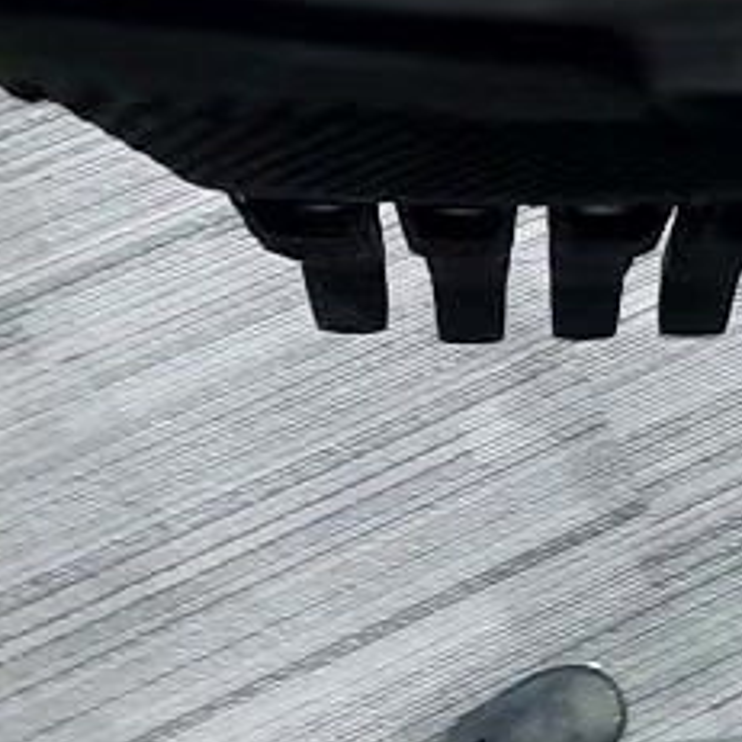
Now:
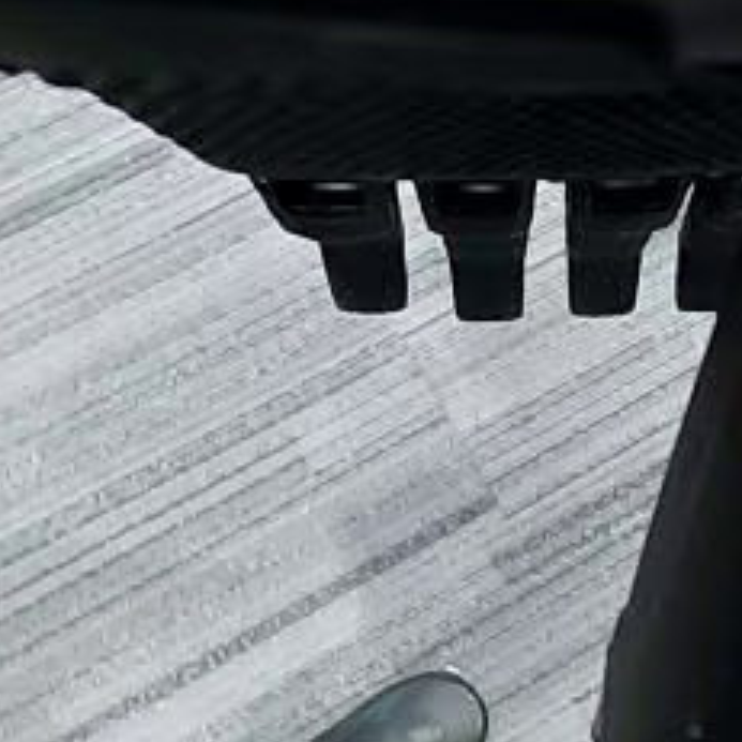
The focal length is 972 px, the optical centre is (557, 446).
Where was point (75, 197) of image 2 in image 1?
hidden
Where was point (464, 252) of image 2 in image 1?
on the gripper
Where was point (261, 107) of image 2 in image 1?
on the gripper
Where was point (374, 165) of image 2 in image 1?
on the gripper
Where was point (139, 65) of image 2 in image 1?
on the gripper
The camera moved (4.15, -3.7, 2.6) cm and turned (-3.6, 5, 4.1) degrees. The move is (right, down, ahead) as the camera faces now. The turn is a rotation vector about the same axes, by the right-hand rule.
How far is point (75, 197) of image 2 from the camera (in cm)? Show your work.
Same point in image 1: hidden, so can't triangulate
Depth ≈ 59.8 cm
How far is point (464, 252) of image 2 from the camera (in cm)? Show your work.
Same point in image 1: it moves with the camera, so can't triangulate
Depth ≈ 14.1 cm
